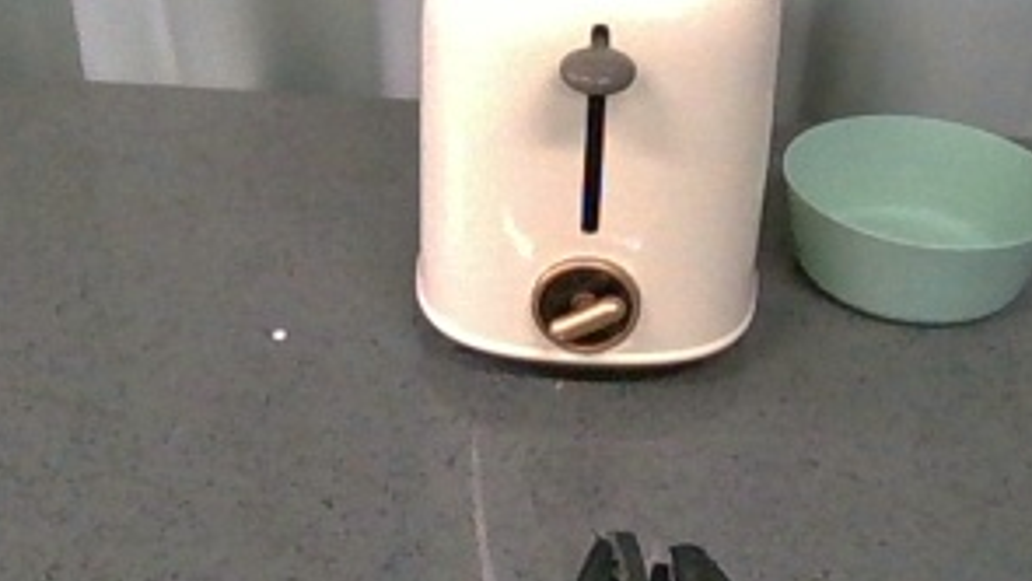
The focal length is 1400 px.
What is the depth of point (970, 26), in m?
0.72
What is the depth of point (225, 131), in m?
0.74
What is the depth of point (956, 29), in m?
0.72
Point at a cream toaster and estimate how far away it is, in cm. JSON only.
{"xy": [596, 64], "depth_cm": 44.5}
